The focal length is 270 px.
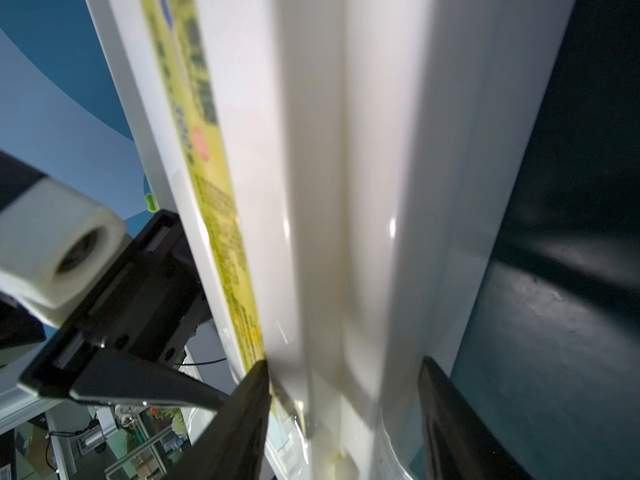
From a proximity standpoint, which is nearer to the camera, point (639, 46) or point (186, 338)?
point (639, 46)

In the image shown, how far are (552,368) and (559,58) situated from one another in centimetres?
10.4

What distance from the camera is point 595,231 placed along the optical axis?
78mm

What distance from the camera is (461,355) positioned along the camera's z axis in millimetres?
135

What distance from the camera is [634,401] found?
0.09 m

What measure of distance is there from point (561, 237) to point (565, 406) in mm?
67

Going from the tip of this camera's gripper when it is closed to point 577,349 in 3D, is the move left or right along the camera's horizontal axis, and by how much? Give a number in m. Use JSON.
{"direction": "right", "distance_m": 0.087}

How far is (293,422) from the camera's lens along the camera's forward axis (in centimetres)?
9.8

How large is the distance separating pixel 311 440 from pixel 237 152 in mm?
90

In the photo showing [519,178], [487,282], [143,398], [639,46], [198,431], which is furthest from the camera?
[198,431]

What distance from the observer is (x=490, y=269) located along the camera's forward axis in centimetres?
10.8

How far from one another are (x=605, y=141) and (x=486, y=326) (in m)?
0.08

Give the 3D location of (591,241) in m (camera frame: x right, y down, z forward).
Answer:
(0.087, 0.001, 0.080)

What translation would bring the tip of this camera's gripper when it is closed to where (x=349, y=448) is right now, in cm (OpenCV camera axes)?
(0.4, 2.5, 0.5)

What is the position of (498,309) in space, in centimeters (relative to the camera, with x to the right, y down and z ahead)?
(7.7, 2.8, 11.2)

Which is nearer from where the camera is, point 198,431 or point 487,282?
point 487,282

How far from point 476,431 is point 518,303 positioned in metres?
0.06

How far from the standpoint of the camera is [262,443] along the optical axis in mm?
92

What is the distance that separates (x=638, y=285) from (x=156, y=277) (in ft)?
0.71

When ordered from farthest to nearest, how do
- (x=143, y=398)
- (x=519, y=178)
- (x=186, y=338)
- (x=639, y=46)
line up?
1. (x=186, y=338)
2. (x=143, y=398)
3. (x=519, y=178)
4. (x=639, y=46)

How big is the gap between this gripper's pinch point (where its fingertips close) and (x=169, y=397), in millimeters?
108

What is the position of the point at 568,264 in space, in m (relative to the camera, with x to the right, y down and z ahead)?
(0.085, 0.008, 0.087)

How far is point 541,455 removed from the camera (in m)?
0.12

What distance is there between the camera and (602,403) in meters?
0.09

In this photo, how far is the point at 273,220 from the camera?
61 millimetres

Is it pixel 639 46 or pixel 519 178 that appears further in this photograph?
pixel 519 178

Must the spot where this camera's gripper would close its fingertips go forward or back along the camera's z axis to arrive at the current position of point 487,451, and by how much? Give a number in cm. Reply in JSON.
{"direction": "back", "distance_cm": 3.8}
